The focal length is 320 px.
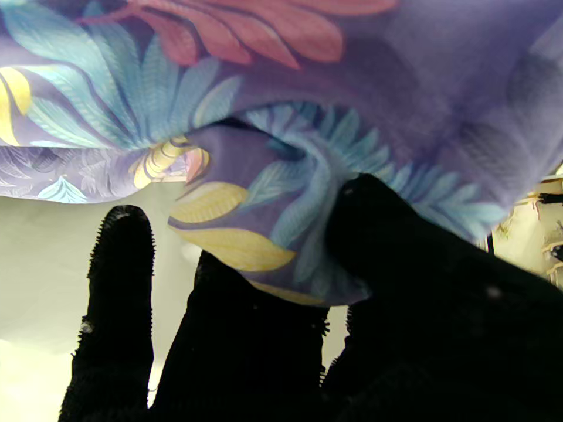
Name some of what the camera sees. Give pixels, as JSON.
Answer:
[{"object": "printed cloth", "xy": [264, 234]}]

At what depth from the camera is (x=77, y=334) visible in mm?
448

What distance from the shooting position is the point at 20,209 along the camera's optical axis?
16.67 inches

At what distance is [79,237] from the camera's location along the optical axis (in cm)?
47.2

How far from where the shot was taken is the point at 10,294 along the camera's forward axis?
0.40 metres

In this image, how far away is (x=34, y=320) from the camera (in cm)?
41.1

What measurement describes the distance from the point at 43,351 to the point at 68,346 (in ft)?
0.10

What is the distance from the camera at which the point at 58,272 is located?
17.41 inches

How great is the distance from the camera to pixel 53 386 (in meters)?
0.42

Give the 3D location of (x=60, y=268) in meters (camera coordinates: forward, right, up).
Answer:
(0.445, -0.326, -0.084)

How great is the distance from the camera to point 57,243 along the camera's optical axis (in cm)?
44.8

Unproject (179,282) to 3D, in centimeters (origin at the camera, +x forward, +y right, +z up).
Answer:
(63.8, -20.9, -14.6)
